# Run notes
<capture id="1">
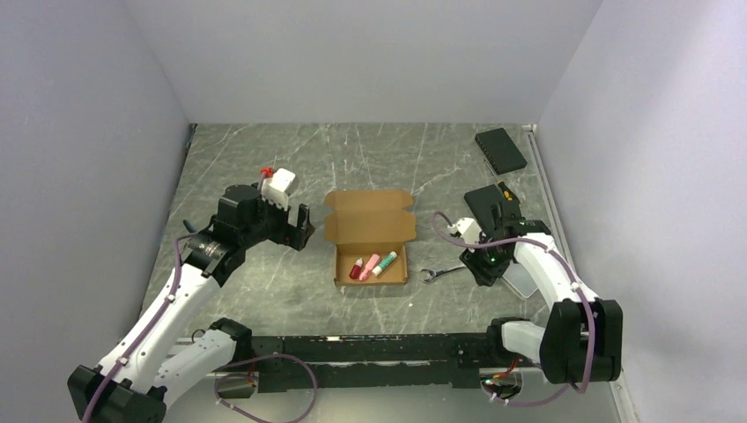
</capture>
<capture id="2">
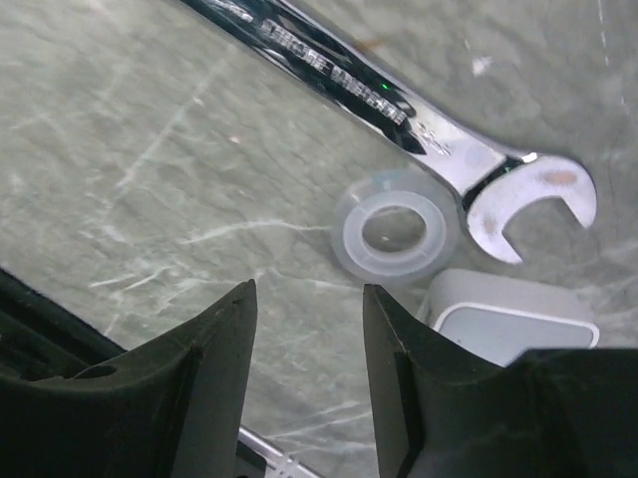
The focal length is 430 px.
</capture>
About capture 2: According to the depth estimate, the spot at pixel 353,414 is 9.9 inches from the camera.
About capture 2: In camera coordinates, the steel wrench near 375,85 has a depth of 5.6 inches.
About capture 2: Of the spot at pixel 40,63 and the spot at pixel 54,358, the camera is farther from the spot at pixel 54,358.
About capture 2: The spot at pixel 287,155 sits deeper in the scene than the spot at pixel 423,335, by 2.7 inches.
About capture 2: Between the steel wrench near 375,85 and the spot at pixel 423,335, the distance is 3.4 inches.
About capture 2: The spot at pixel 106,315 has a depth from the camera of 8.5 inches.
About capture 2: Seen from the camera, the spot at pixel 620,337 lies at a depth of 8.1 inches.
